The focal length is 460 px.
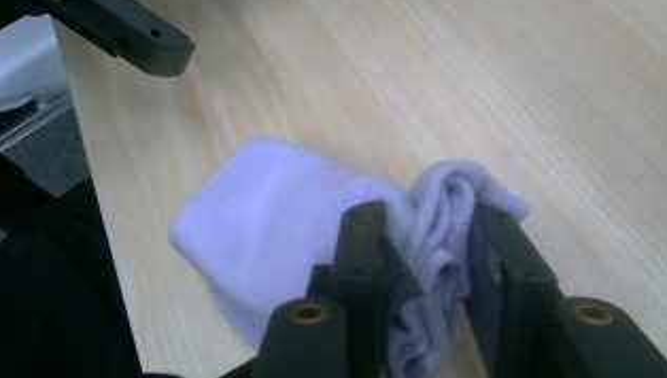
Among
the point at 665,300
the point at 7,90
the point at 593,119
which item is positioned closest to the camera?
the point at 665,300

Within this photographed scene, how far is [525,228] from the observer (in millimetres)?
128

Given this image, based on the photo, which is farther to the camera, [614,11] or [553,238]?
[614,11]

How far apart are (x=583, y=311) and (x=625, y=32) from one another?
11.9cm

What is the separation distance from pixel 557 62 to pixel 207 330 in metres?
0.142

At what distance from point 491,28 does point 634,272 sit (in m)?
0.094

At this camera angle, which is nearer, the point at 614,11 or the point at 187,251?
the point at 187,251

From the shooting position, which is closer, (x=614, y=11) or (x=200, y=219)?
(x=200, y=219)

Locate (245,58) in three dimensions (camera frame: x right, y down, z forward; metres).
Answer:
(-0.034, -0.052, 0.191)

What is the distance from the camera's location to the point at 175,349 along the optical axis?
0.149 metres

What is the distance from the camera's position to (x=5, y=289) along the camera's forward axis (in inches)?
10.48

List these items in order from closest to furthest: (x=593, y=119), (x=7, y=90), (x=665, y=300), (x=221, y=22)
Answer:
(x=665, y=300)
(x=593, y=119)
(x=221, y=22)
(x=7, y=90)

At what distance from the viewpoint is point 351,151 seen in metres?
0.157

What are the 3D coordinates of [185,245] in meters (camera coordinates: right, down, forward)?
(-0.033, 0.013, 0.109)

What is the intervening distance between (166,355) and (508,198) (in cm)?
11.5

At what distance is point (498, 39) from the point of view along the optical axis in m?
0.157

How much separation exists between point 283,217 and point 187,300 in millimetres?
70

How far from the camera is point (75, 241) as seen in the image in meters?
0.308

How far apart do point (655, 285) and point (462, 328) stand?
52 mm

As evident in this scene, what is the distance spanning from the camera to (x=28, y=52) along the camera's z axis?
126.6 cm

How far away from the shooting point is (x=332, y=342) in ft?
0.198

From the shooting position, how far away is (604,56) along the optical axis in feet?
0.464

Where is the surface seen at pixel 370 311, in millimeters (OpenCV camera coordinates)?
(6, 19, 71)
